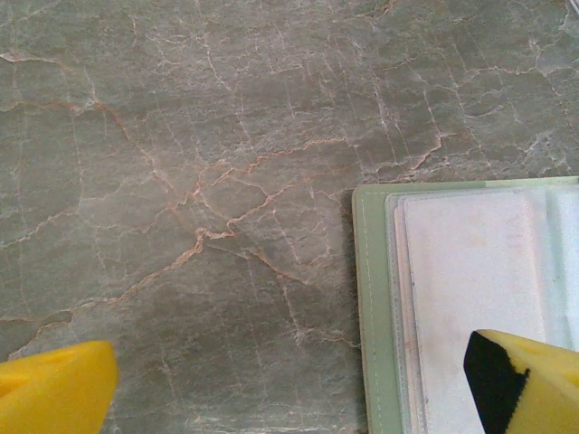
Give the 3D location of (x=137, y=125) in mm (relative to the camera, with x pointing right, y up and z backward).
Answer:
(-57, 36, -137)

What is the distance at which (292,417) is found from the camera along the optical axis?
0.134 meters

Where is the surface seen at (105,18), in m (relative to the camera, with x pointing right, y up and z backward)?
(-0.071, 0.079, -0.139)

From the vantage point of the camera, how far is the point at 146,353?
0.130m

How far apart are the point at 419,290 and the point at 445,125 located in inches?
2.78

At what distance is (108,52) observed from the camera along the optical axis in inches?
5.43

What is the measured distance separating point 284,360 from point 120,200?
87 millimetres

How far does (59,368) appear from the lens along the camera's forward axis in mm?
74

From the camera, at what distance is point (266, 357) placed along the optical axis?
135 mm

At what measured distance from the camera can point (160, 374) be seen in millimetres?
130

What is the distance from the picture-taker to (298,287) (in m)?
0.138

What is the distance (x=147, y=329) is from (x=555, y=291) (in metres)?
0.164

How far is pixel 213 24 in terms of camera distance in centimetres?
14.3

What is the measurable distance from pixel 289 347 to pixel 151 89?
114mm

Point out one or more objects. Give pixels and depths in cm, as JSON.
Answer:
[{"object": "card holder", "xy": [375, 316], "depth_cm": 14.0}]
